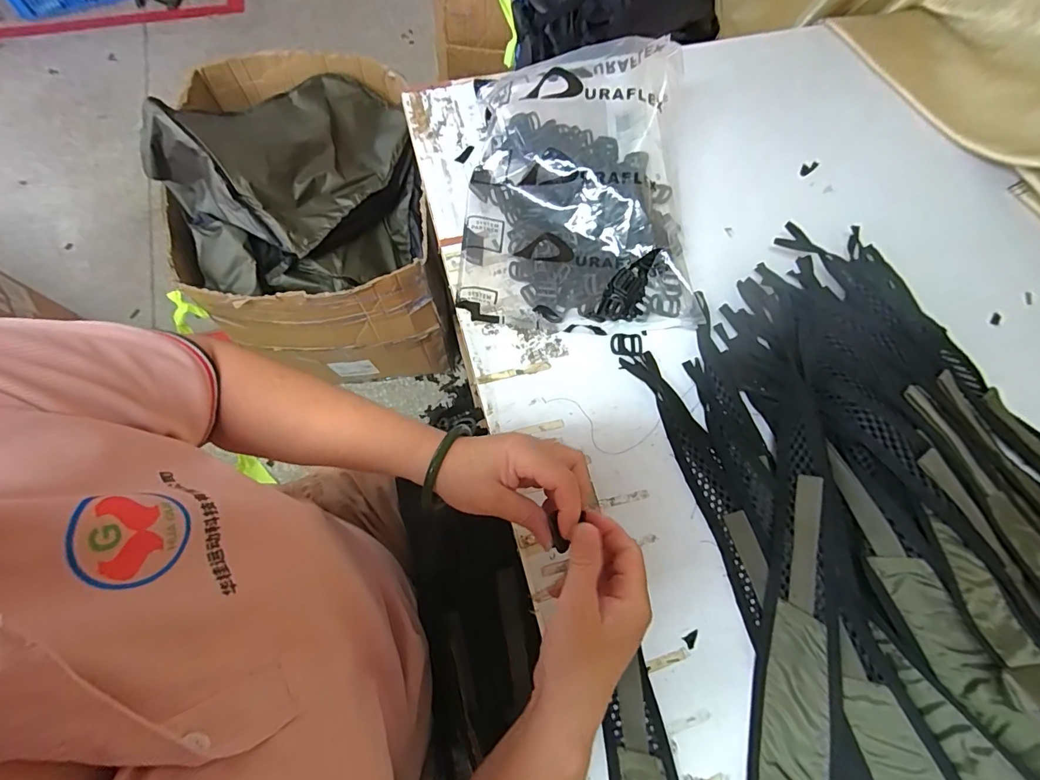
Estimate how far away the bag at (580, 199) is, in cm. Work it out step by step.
Edge pixels: (582, 48), (582, 325)
Physical size: about 33.0 cm
Apparent size = 325 - 48 = 277 px
Focal length: about 450 px
Distance = focal length * physical size / apparent size = 450 * 33.0 / 277 = 53.6 cm
